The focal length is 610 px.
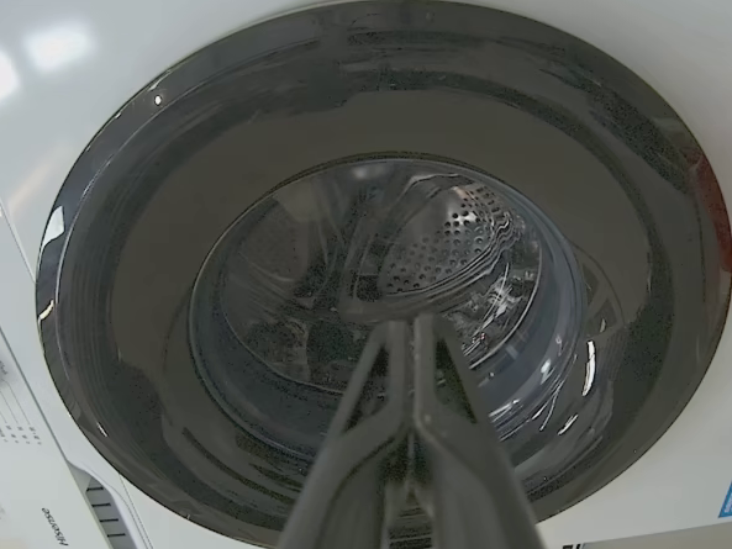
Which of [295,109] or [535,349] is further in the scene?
[535,349]

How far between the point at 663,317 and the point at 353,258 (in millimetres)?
246

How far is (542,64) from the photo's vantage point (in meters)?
0.358

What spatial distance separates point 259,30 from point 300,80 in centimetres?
3.6

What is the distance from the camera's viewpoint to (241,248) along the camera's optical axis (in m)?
0.455

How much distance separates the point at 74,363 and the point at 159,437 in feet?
0.321

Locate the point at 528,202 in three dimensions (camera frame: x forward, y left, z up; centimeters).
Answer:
(42.2, -11.5, 5.0)

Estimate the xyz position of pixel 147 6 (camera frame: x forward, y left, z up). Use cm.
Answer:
(36.7, 12.8, 15.8)

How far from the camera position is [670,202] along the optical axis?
0.401 m

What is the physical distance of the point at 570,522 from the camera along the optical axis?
0.633 m

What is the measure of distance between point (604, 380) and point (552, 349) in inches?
1.93

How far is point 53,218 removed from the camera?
408 millimetres

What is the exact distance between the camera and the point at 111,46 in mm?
379

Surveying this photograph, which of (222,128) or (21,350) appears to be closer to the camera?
(222,128)

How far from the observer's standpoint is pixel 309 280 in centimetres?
50.3

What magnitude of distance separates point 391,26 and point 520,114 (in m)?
0.095

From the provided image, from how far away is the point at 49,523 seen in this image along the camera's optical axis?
0.627m

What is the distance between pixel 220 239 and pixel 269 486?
10.03 inches

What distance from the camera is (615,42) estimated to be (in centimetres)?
38.1

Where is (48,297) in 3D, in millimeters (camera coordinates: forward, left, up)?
(433, 219, -17)

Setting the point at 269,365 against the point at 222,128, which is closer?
the point at 222,128
